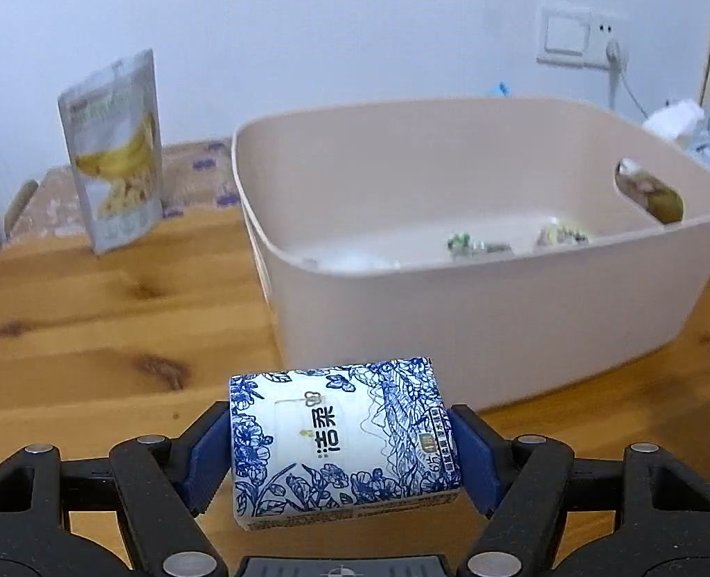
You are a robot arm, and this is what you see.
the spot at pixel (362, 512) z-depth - 5.0 inches.
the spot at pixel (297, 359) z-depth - 9.2 inches.
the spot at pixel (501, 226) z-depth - 16.8 inches.
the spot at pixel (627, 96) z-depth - 28.6 inches.
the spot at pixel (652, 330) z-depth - 10.9 inches.
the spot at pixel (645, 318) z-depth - 10.4 inches.
